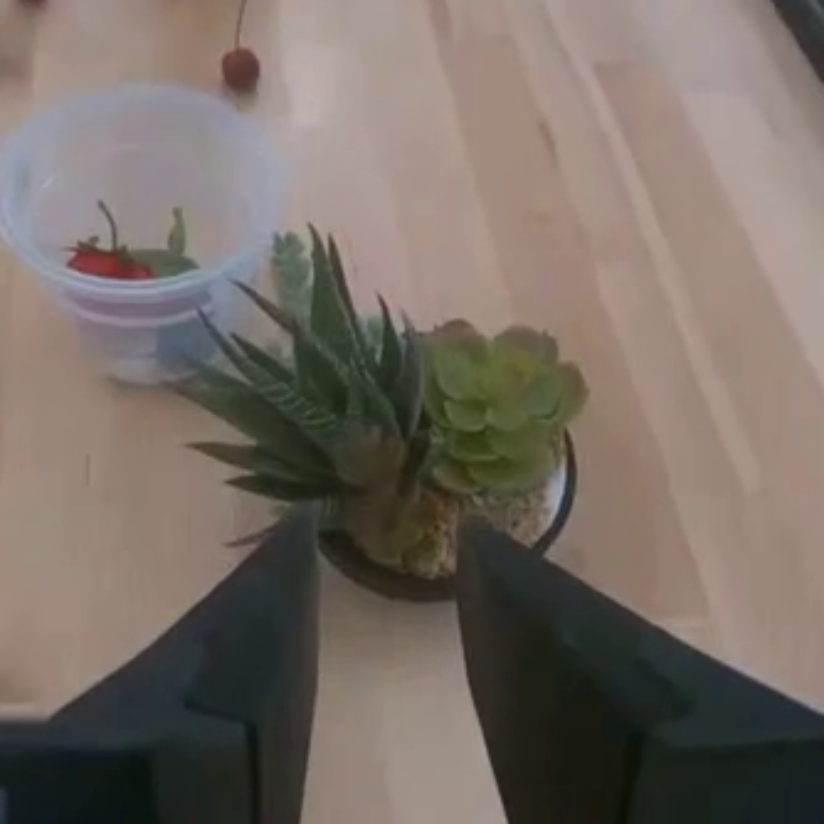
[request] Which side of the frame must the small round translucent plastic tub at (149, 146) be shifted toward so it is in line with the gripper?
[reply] Right.
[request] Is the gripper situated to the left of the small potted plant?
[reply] Yes.
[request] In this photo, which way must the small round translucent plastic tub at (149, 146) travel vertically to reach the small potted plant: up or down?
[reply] Down.
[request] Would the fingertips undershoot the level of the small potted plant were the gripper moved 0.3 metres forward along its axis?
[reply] No.
